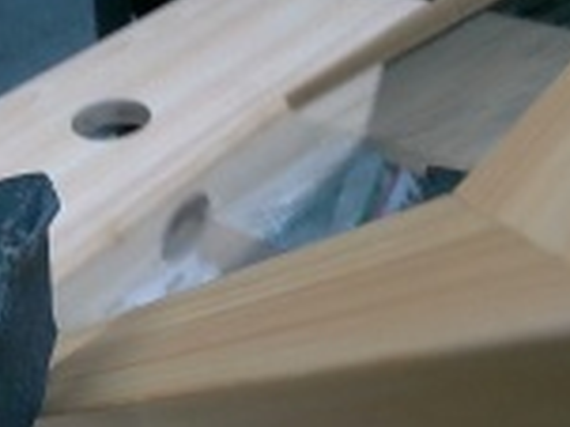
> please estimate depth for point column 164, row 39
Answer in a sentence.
The range from the camera to point column 164, row 39 is 59.7 centimeters.
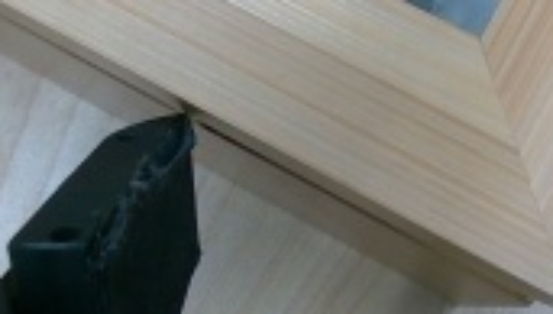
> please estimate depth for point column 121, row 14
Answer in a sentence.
The range from the camera to point column 121, row 14 is 9.3 centimeters.
